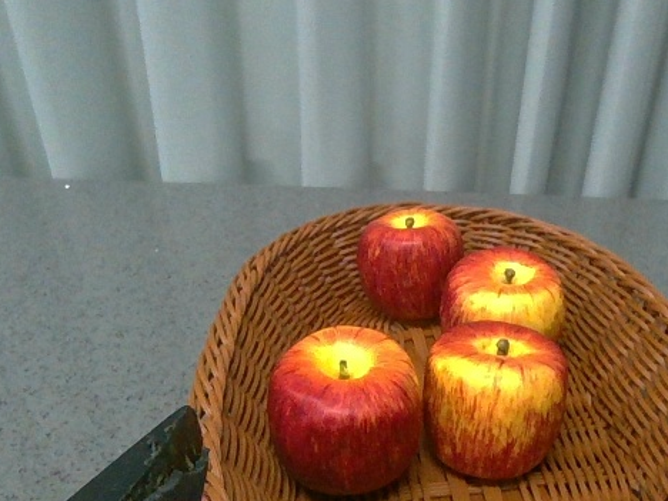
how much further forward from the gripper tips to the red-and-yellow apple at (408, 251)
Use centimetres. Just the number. 23.2
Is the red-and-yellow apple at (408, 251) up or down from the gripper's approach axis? down
